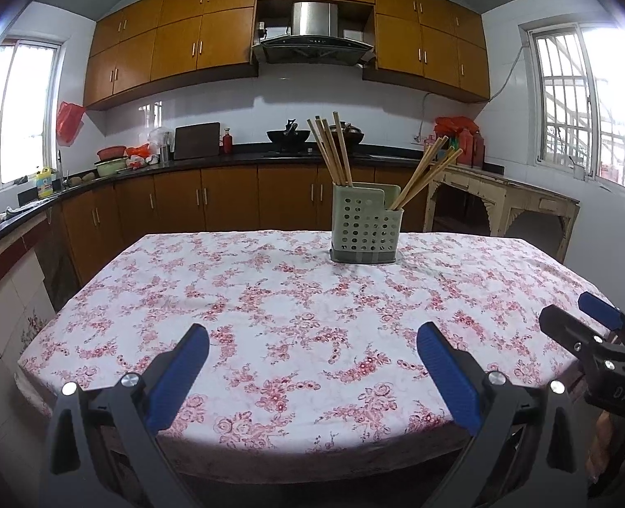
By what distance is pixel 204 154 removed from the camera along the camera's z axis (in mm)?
1858

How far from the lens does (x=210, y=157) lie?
1.761 m

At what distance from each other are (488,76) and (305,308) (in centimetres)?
252.4

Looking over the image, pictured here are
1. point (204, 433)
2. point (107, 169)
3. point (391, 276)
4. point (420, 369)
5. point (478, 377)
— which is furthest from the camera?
point (107, 169)

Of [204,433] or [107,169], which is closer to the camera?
[204,433]

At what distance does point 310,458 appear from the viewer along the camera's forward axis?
163 millimetres

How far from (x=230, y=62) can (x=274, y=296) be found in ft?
5.873

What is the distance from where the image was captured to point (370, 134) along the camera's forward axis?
1968 millimetres

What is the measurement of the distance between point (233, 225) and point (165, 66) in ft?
4.619

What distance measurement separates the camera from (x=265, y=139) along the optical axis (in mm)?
1920

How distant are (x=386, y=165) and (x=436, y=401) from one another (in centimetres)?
157.7

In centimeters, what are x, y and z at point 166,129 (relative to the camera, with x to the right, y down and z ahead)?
(-129.2, -110.6, 177.3)

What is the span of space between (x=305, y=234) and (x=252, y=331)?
34.8cm

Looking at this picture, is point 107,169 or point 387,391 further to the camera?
point 107,169

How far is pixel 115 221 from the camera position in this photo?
145.5cm

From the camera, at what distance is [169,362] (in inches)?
2.99

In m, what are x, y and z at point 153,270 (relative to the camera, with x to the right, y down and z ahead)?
(-0.305, 0.030, 0.416)

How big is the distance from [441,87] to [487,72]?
543 millimetres

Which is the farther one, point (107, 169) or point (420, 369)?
point (107, 169)

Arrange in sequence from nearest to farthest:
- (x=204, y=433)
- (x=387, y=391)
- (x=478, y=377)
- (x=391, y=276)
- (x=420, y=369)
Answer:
(x=478, y=377) → (x=204, y=433) → (x=387, y=391) → (x=420, y=369) → (x=391, y=276)

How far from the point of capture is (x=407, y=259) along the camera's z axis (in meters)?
0.498

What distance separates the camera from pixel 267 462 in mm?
161

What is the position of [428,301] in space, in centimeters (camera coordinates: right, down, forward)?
(17.8, 7.3, 35.7)
